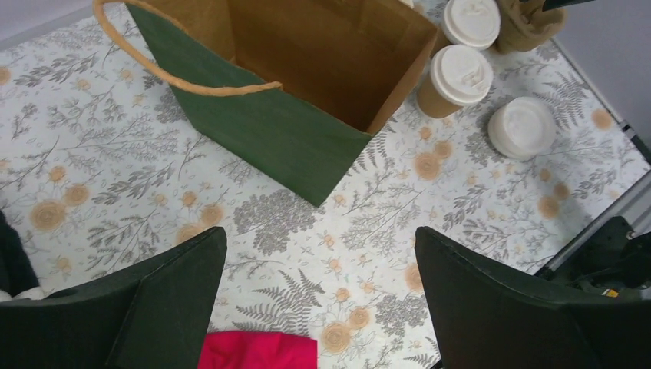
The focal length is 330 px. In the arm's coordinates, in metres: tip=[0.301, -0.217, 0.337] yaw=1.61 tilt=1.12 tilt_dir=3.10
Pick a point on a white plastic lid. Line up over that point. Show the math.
White plastic lid: pixel (460, 68)
Spot straight below the gripper: (286, 256)
Error right in the picture ≈ 0.224 m
Error up in the picture ≈ 0.248 m
Picture right, in the arm's axes = (cos(yaw), sin(yaw)) = (cos(1.61), sin(1.61)) = (-0.039, 0.999)
Picture up, in the arm's axes = (-sin(yaw), cos(yaw)) = (-0.999, -0.039)
Move = error right · picture right + error up · picture up = 0.224 · (-0.039, 0.999) + 0.248 · (-0.999, -0.039) = (-0.256, 0.214) m
New position = tip + move = (0.301, -0.217) + (-0.256, 0.214) = (0.045, -0.003) m
Length of the move = √((-0.256)² + 0.214²) = 0.334 m
Lined up already (within 0.02 m)? 0.334 ≥ 0.02, so no
